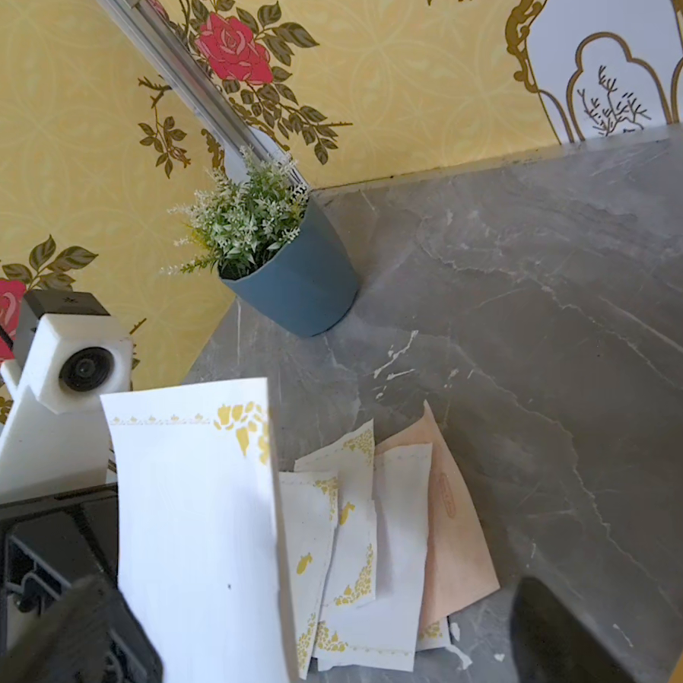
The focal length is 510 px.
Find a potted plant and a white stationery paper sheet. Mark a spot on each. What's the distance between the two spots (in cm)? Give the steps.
Potted plant: pixel (261, 235), depth ≈ 51.8 cm
White stationery paper sheet: pixel (200, 583), depth ≈ 14.9 cm
Difference in the image plane ≈ 14.6 cm
Depth difference = 51.8 − 14.9 = 36.9 cm
Straight-line distance = √(difference in the image plane² + depth difference²) = √(14.6² + 36.9²) = 39.7 cm
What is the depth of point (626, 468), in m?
0.324
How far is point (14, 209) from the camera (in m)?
0.667
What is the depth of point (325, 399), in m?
0.530
